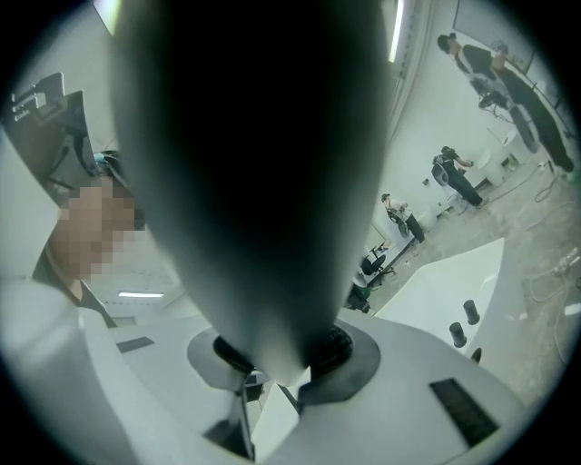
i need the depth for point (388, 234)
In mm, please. 3275
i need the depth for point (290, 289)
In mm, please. 57
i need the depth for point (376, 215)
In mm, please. 3515
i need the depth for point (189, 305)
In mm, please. 3180
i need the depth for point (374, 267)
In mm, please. 2704
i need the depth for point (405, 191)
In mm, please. 3212
